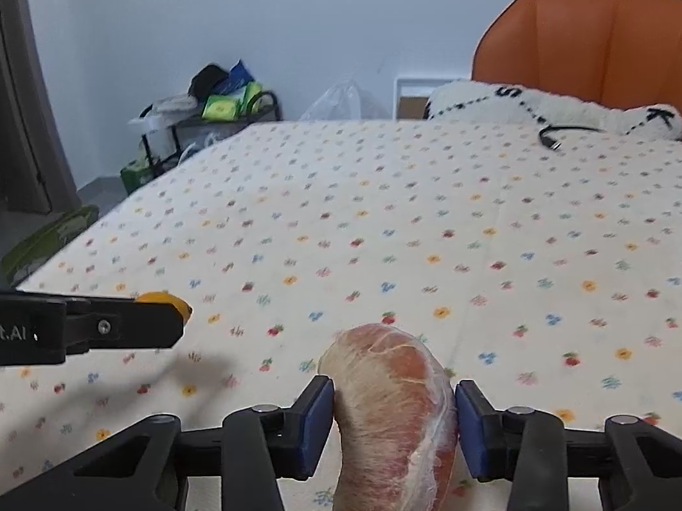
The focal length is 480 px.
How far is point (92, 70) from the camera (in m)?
1.95
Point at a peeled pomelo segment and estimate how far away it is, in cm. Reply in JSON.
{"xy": [395, 398], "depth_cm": 12.1}
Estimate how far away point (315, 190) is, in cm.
36.3
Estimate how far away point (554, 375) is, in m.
0.19
